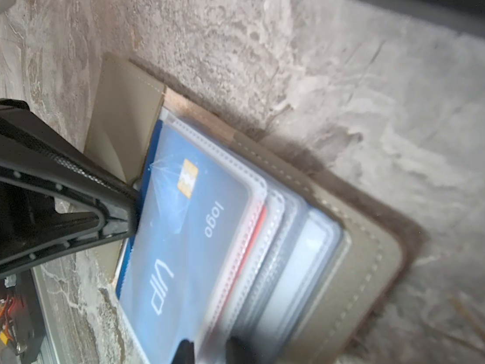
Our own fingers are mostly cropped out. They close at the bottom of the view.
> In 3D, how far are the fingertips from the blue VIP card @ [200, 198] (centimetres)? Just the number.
4.7
